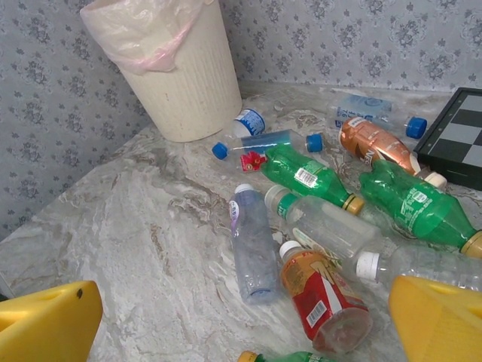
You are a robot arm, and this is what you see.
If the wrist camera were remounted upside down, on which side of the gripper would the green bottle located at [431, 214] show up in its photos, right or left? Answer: left
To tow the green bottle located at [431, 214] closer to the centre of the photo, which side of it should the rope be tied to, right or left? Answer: left
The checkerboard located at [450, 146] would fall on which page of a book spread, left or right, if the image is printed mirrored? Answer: left
